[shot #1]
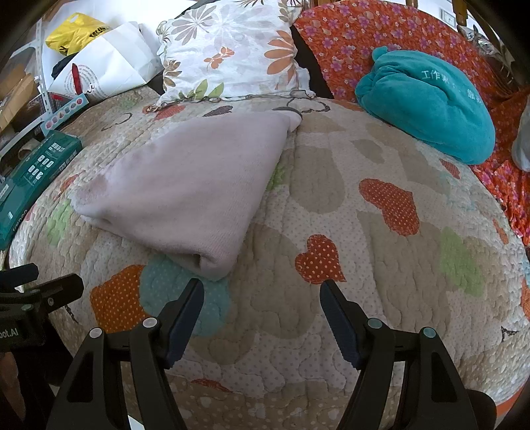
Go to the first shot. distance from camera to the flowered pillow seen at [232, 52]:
14.0 in
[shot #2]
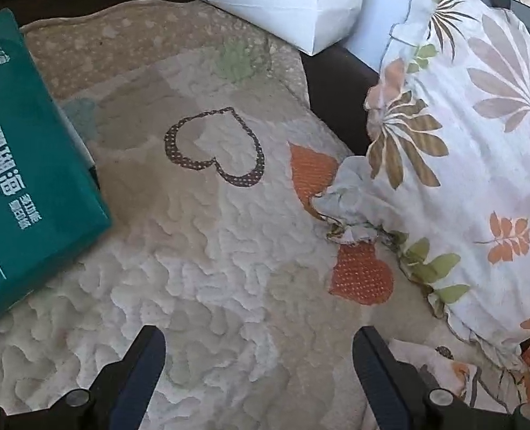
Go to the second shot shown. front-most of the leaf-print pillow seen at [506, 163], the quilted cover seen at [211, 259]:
the quilted cover
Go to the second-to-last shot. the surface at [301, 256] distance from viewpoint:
6.1 in
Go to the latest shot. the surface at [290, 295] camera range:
10.6 in
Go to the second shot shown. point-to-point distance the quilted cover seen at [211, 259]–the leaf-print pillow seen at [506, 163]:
13.4 in
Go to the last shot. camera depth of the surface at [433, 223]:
13.4 in
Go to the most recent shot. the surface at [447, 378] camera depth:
11.4 in
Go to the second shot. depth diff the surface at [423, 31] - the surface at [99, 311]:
6.1 in
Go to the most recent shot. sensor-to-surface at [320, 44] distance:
16.9 in
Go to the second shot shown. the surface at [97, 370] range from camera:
6.5 in
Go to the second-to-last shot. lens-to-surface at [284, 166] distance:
9.0 in
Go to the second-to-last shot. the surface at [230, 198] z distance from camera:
5.4 in
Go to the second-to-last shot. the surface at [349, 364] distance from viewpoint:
4.1 in
